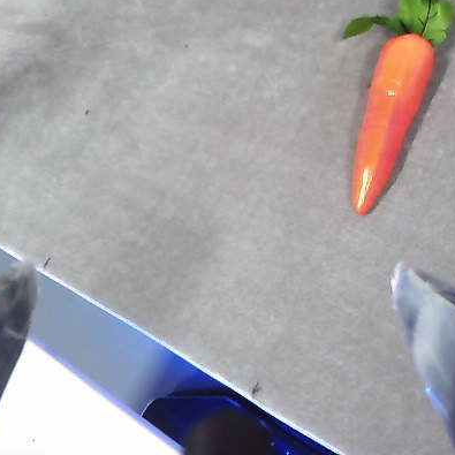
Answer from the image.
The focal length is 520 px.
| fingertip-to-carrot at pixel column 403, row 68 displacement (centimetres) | 13.4 to the right, 0.9 up and 26.6 forward |
